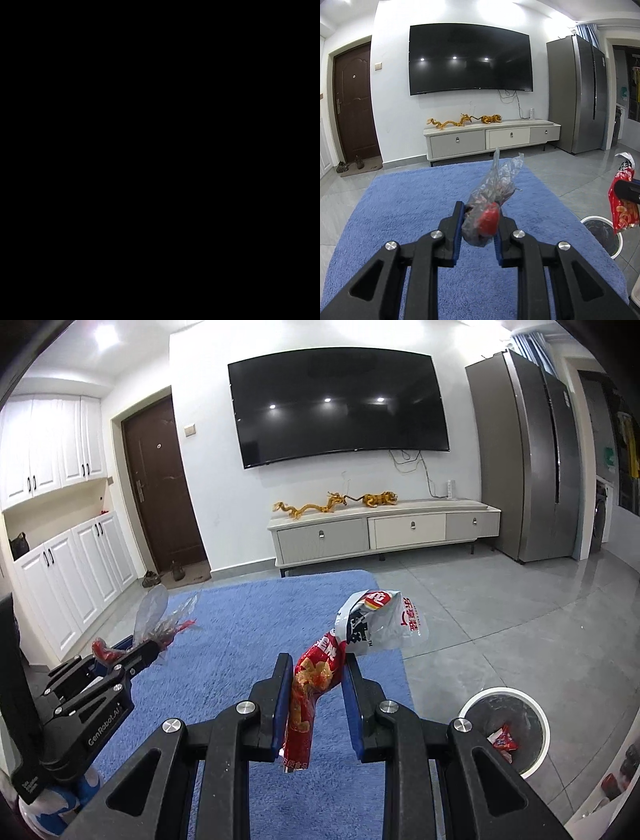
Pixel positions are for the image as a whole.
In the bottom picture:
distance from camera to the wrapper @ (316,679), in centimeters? 10.9
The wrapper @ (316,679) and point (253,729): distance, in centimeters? 4.4
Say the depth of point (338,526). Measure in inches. 58.9
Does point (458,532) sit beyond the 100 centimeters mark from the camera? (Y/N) Y
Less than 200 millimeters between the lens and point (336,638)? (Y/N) Y
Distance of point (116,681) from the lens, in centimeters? 11.3
